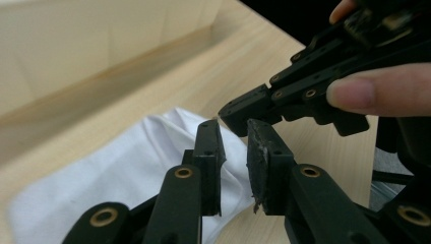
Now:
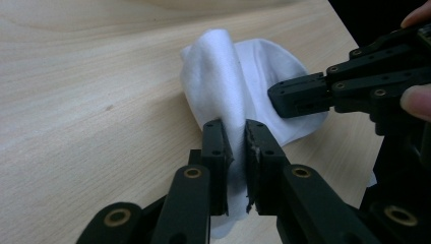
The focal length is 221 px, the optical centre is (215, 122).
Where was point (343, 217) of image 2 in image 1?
on the gripper
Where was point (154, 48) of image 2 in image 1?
[16, 182]
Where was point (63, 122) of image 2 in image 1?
out of view
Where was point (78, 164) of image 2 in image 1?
out of view
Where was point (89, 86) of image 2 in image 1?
out of view
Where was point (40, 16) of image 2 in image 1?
out of view
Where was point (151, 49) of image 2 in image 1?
[13, 185]
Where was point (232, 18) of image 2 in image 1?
[135, 95]
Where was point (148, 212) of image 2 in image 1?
on the gripper
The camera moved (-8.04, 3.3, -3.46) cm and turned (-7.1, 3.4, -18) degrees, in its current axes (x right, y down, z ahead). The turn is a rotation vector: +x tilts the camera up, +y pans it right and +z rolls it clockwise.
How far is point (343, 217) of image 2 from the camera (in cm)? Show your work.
Same point in image 1: it moves with the camera, so can't triangulate
Depth ~ 5.1 cm
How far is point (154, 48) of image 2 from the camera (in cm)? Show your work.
Same point in image 1: (16, 182)
Lens distortion: small
Corrected for the turn = (16, 182) rotated by (7.1, -3.4, 18) degrees = (-12, 87)
Disparity in x = -12 - 154 = -166 px
Pixels from centre = -12 - 215 = -227 px
Depth = (focal length * move right - pixels from centre * move ahead) / disparity = (221 * (-8.04) - (-227) * (-3.46)) / (-166) = (-1776.84 - 785.42) / (-166) = -2562.26 / (-166) = 15.4 cm
